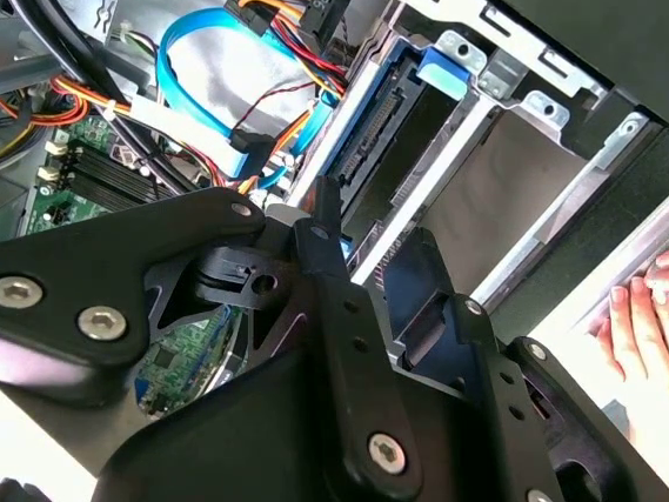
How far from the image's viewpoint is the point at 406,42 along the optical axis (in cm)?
15.8

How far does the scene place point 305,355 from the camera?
0.084 meters

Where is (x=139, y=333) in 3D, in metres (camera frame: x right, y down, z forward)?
(-0.029, 0.012, 0.068)

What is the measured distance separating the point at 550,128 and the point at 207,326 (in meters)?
0.306

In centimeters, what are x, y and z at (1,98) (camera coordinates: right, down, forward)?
(-18.5, -8.5, 25.7)

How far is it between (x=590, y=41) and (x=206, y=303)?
4.98 inches

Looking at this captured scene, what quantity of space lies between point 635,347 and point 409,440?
370 mm

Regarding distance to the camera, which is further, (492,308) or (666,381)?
(666,381)

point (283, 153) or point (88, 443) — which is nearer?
point (88, 443)

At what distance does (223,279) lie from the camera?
0.104 meters

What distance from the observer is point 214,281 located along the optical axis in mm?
104

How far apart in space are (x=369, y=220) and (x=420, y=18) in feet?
0.244

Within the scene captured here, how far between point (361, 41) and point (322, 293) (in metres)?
0.225

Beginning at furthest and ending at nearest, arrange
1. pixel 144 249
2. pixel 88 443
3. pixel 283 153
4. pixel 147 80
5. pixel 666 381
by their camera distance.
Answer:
pixel 666 381 > pixel 147 80 > pixel 283 153 > pixel 144 249 > pixel 88 443

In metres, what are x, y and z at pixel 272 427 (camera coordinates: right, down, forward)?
(-0.009, 0.026, 0.068)

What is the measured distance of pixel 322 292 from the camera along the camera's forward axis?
0.092 metres

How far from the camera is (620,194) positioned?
152mm

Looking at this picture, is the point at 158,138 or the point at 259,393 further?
the point at 158,138

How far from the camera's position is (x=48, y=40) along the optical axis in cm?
19.2

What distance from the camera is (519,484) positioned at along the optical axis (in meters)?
0.069

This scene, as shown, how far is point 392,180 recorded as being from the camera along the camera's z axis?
0.574ft

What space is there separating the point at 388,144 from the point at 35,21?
0.485 ft

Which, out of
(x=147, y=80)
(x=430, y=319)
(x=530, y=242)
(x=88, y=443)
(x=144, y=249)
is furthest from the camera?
(x=147, y=80)
